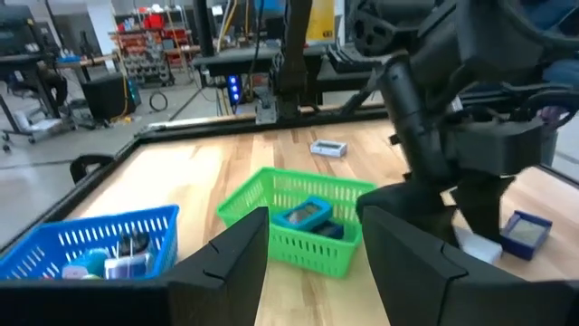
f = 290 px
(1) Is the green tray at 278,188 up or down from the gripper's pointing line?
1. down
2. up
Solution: 1
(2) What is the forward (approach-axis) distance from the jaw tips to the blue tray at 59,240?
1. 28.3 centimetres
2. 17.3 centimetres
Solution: 2
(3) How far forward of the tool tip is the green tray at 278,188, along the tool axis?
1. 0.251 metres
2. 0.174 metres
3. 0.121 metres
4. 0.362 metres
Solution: 1
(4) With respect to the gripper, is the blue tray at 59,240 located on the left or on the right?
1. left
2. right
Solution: 1
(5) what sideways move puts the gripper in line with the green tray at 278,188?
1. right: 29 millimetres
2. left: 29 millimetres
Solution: 2
